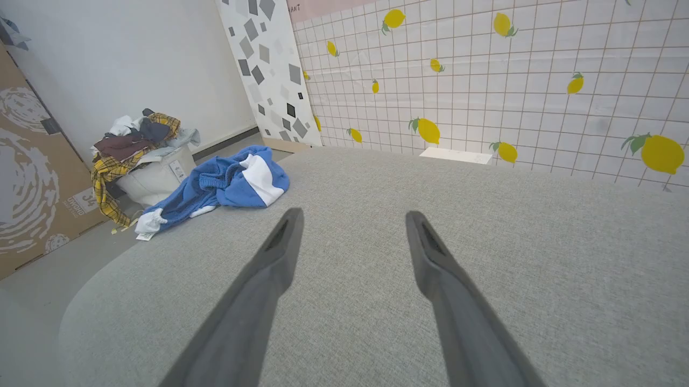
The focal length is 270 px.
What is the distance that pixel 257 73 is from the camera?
4.457 feet

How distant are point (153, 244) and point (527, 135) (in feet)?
2.938

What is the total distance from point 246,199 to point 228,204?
0.128 ft

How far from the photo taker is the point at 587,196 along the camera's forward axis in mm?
275

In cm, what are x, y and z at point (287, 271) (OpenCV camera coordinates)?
(-1.8, 2.5, 8.4)

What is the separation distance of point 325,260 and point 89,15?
1.907m

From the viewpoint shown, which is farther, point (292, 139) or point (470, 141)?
point (292, 139)

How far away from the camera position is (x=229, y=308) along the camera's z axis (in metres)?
0.064

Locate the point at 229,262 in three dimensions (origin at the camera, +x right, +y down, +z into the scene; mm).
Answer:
(-129, 77, 296)

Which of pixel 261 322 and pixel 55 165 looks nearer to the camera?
pixel 261 322

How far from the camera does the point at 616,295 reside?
0.178m

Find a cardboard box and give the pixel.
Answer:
(37,172)

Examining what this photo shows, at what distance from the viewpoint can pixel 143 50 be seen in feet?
4.842

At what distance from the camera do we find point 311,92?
1.189 m

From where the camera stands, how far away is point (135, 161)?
1163 mm

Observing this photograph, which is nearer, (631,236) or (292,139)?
(631,236)

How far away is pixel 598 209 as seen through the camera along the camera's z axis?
25.4 centimetres

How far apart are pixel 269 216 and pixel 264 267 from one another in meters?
0.291
